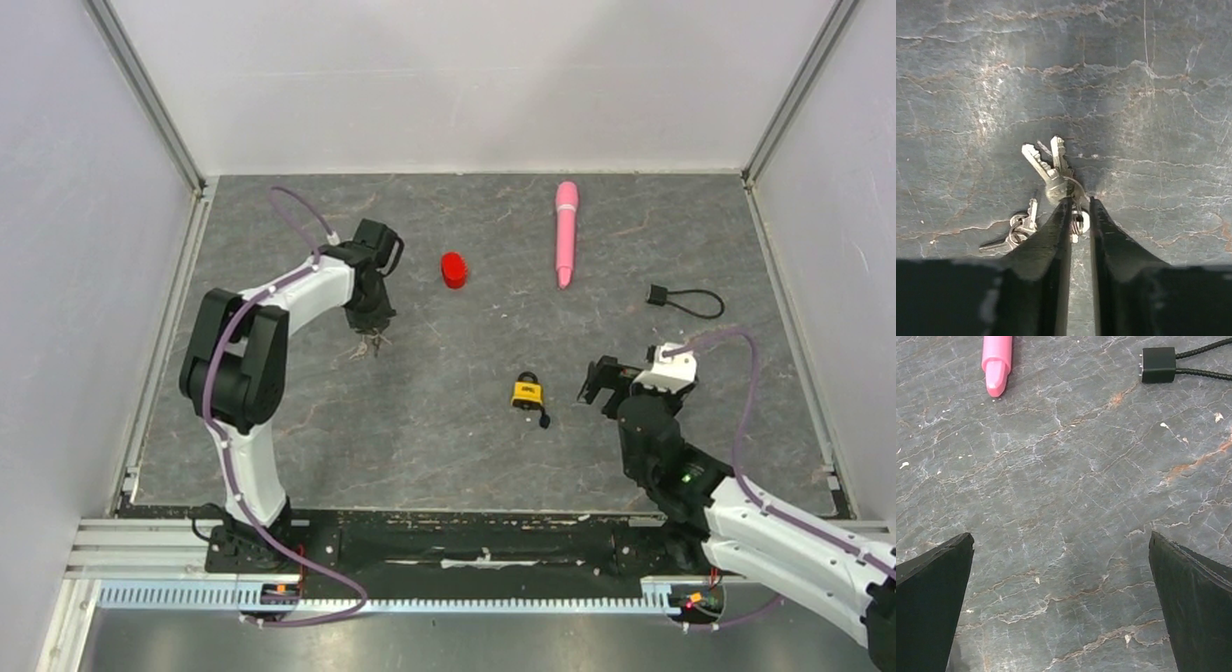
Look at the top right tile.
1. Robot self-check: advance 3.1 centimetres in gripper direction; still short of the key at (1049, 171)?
no
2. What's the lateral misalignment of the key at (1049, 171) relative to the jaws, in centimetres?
left: 1.5
